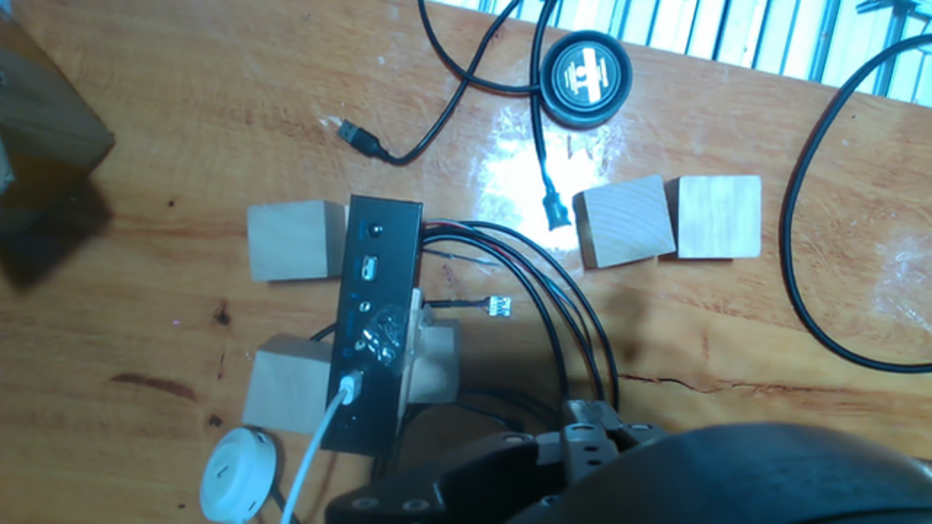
the black puck broader than 4 cm
Format: JSON
=> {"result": true}
